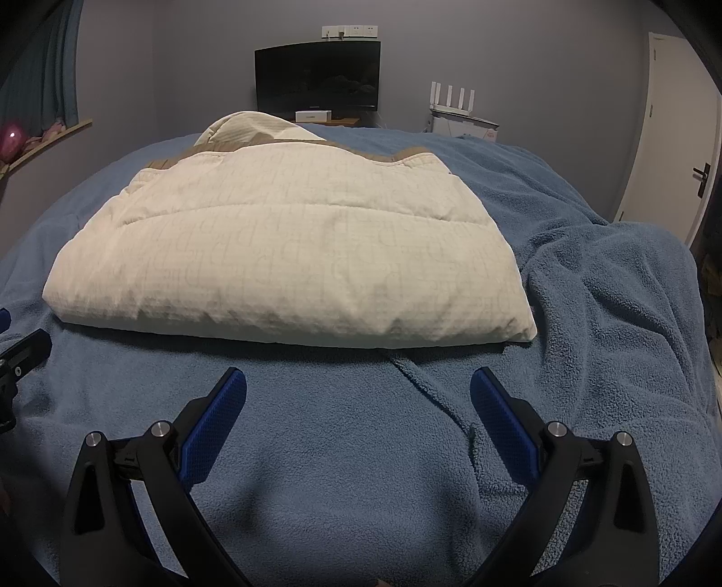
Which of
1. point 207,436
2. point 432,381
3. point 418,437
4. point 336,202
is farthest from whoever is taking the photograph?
point 336,202

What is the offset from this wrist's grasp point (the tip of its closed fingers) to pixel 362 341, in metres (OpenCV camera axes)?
(0.000, 0.000, 0.080)

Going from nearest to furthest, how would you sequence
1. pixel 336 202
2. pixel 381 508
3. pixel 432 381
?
pixel 381 508, pixel 432 381, pixel 336 202

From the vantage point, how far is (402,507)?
0.14 metres

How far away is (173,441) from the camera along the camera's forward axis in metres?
0.06

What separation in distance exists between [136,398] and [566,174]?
2.19 m

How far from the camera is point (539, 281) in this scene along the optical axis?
245 mm

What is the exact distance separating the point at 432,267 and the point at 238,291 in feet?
0.50

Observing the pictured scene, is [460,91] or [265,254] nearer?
[265,254]

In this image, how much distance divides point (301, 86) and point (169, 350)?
1.61m

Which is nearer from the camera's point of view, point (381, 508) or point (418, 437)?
point (381, 508)

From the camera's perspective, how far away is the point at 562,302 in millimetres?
216

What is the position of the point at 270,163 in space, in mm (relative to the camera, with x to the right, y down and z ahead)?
(-98, -141, 268)

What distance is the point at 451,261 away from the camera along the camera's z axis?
0.741ft

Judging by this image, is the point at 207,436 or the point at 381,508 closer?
the point at 207,436

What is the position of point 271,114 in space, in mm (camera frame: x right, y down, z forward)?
(-541, -1083, 1366)

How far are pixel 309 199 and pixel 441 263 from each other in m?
0.13

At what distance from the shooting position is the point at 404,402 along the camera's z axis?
0.643ft

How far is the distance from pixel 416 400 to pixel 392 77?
1626 millimetres

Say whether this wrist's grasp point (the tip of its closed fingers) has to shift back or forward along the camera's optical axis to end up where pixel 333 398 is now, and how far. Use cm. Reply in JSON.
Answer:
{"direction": "forward", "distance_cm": 6.8}

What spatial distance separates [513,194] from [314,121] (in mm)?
1225

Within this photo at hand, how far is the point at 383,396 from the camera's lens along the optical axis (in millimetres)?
199

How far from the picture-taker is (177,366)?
0.20 m

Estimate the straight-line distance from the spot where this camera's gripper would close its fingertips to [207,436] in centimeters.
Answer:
7.7

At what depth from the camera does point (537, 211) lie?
14.66 inches

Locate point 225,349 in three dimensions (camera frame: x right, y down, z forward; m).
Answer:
(-0.120, 0.050, 0.222)

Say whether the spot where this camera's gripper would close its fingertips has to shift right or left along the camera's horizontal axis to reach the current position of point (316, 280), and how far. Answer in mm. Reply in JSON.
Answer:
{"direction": "left", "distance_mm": 33}
